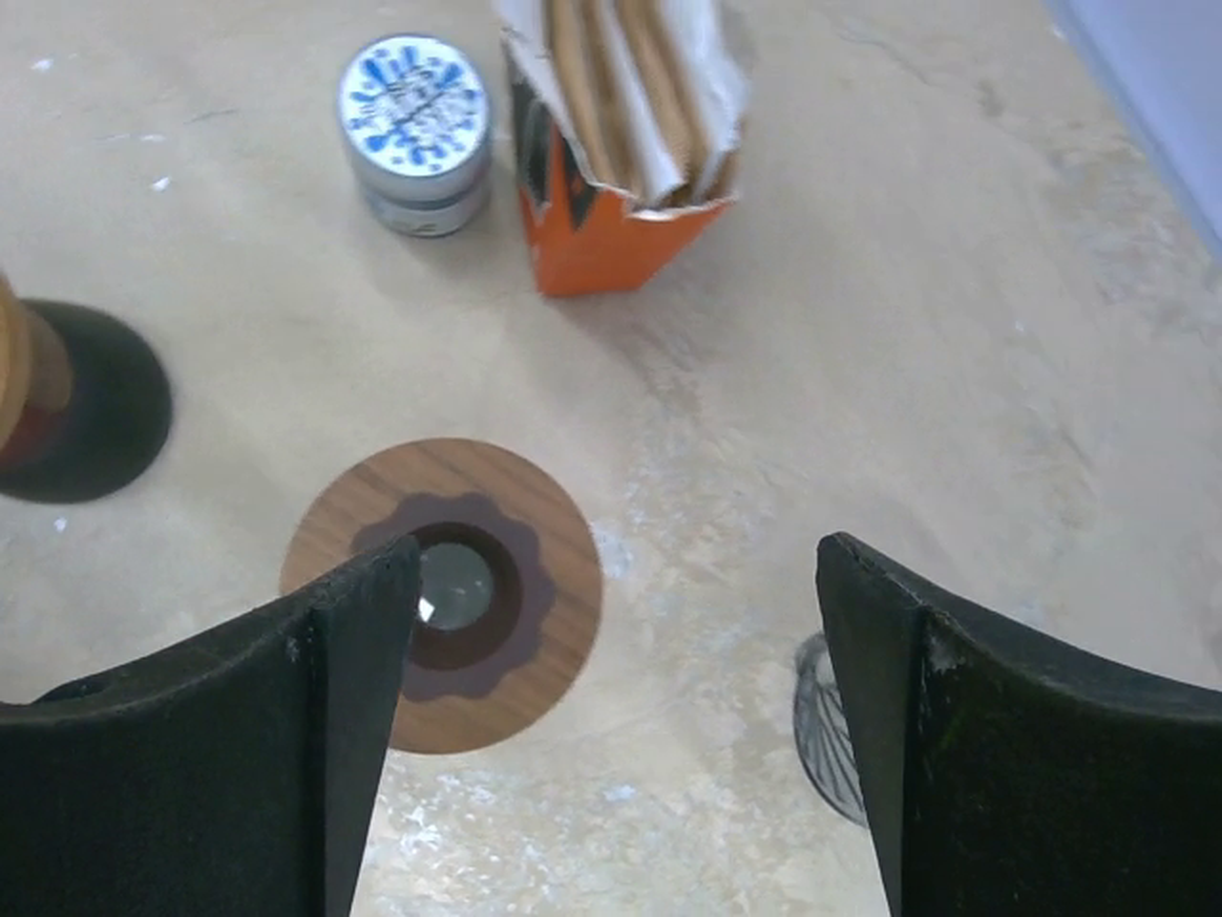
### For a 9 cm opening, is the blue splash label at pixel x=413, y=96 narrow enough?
Yes.

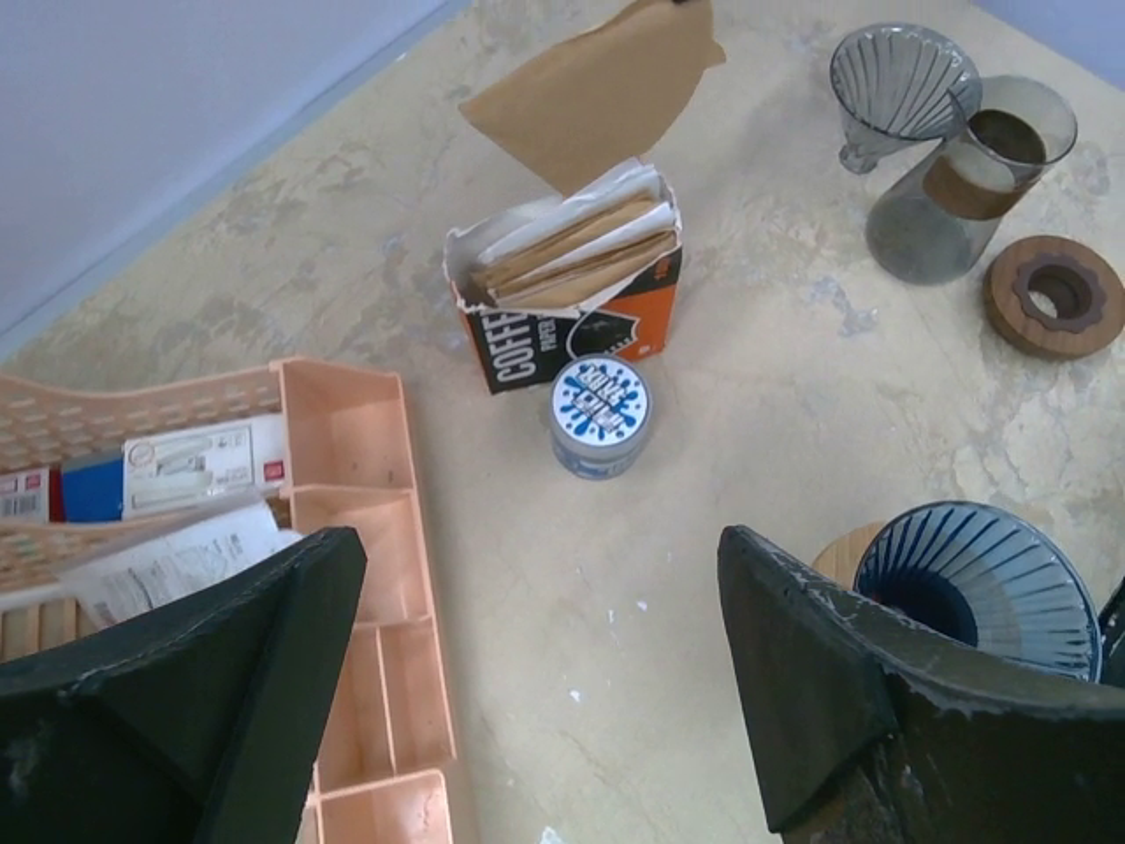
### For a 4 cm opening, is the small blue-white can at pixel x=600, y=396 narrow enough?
No.

